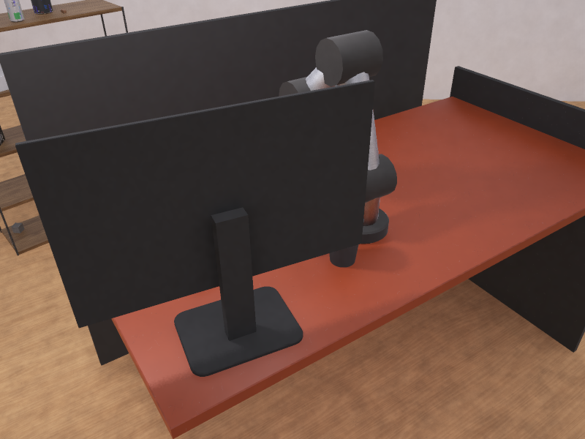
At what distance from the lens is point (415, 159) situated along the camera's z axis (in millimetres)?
1576

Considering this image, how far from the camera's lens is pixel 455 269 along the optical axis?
3.766 feet

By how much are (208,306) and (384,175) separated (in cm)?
48.1

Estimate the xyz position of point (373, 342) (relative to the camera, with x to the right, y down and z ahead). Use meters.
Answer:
(0.306, 0.464, 1.954)

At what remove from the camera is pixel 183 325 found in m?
1.002

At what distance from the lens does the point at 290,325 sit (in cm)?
100.1

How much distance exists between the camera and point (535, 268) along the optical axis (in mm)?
1924

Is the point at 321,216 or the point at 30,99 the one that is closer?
the point at 321,216

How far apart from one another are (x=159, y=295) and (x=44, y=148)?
316 millimetres

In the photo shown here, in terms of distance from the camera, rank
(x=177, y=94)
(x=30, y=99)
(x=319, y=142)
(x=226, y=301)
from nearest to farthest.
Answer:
1. (x=319, y=142)
2. (x=226, y=301)
3. (x=30, y=99)
4. (x=177, y=94)

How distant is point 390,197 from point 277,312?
0.533 metres

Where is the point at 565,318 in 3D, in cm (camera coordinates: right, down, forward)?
(99.8, 36.2, 188.4)

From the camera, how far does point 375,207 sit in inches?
47.58

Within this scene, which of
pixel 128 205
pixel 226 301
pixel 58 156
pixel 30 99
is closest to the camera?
pixel 58 156

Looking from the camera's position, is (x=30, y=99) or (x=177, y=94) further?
(x=177, y=94)

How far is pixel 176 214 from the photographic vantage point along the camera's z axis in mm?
808

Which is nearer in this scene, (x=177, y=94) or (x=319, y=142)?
(x=319, y=142)

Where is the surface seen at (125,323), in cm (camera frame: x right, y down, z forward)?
(-33.2, 20.5, 102.3)

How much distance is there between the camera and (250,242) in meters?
0.901

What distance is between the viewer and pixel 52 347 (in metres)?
1.949

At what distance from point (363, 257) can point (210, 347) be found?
0.417 metres

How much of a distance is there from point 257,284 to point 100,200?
455 millimetres

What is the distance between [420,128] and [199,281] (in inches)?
44.38
